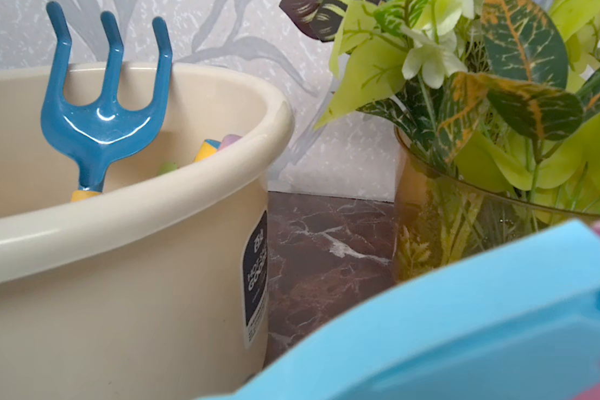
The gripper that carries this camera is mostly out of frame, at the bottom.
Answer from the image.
Q1. Is the cream bucket at <39, 331> positioned to the left or right of the gripper in this frame?
A1. Left

Q2. In gripper-forward terms, how far away is the dark sticker at <256, 281> from the tips?
A2. 91mm

Q3. Align with the dark sticker at <256, 281>: left or right?
A3. Left

